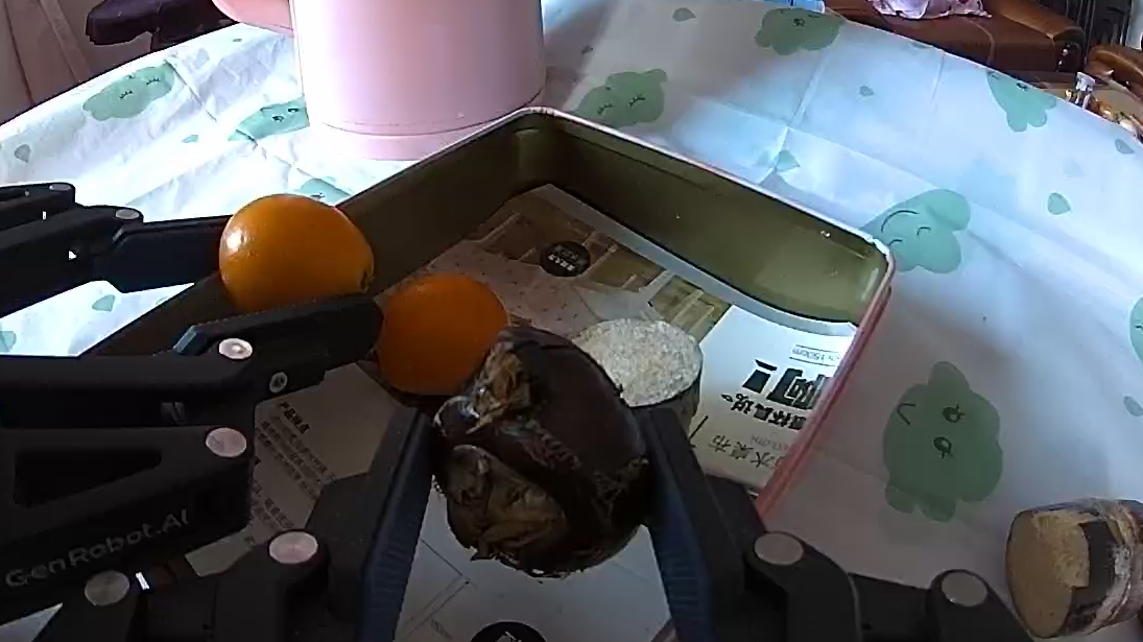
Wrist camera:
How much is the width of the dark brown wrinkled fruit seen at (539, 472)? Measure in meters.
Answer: roughly 0.038m
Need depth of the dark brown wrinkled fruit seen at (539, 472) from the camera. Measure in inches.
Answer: Roughly 3.8in.
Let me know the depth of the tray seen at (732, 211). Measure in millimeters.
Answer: Looks like 211mm.
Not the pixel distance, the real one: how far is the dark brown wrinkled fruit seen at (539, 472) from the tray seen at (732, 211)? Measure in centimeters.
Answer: roughly 14.1cm
